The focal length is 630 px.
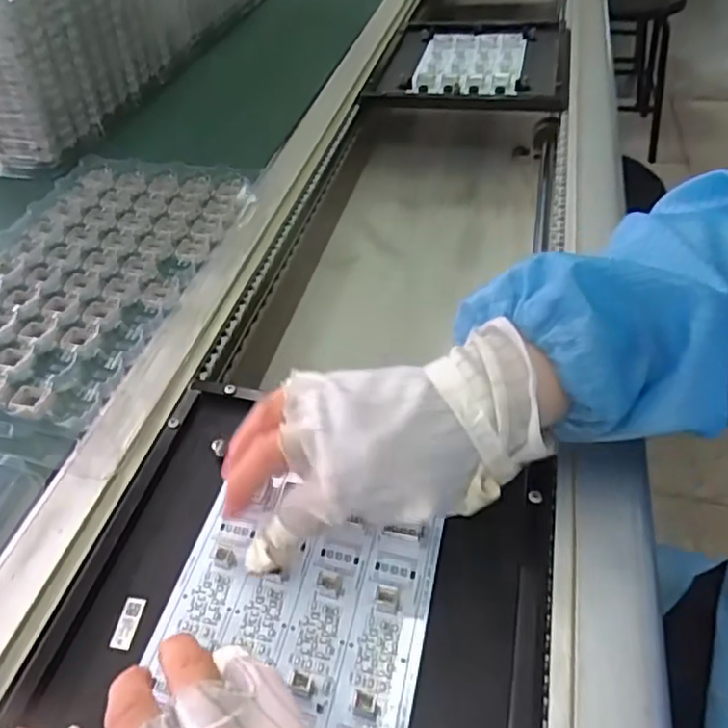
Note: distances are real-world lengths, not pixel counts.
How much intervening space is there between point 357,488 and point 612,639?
5.28 inches

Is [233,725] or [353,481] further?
[353,481]

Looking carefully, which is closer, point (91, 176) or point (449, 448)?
point (449, 448)

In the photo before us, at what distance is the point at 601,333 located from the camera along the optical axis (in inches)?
12.09

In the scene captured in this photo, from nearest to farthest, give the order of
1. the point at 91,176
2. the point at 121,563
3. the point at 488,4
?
the point at 121,563
the point at 91,176
the point at 488,4

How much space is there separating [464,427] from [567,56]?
69.9cm

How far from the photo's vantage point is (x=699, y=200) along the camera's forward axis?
38.3 centimetres

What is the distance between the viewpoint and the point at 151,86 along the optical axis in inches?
31.35

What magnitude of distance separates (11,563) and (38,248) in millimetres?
284

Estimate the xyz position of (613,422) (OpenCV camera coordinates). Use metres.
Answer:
(0.121, 0.027, 0.324)

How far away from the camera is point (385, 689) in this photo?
0.997 feet

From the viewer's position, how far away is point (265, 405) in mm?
328

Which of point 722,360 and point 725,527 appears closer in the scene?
point 722,360

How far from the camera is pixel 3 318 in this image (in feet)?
1.487

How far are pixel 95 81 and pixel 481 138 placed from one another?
0.500 metres

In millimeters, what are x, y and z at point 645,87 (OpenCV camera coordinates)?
(988, -982, 2261)

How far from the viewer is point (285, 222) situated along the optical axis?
575mm

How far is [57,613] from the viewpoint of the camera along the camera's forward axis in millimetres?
321

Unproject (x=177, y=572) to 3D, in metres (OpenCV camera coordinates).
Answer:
(-0.103, 0.114, 0.346)

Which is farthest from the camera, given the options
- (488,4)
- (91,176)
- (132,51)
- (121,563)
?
(488,4)

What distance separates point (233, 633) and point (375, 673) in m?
0.072

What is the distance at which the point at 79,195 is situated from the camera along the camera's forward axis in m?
0.571

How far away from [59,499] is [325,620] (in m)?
0.173
